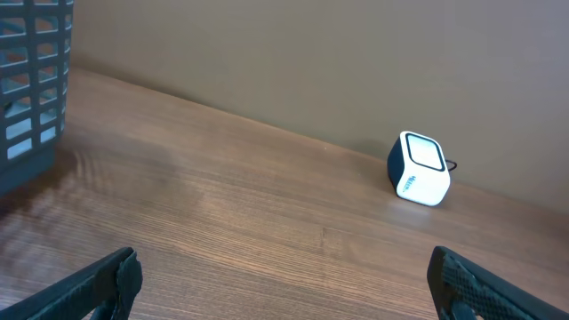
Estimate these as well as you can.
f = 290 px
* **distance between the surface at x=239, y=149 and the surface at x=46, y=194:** 26.5cm
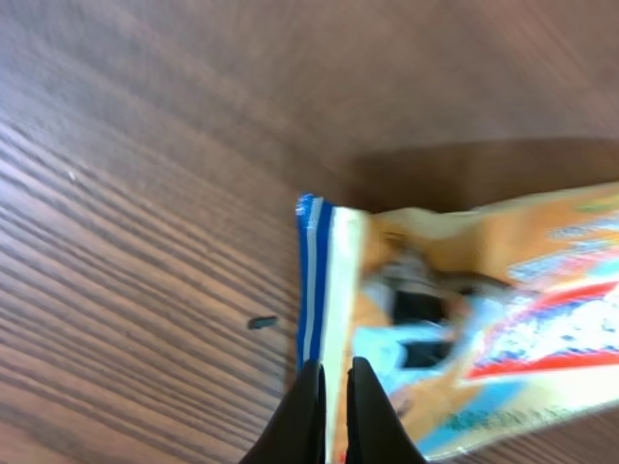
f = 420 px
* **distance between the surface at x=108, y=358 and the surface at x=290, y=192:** 10.6cm
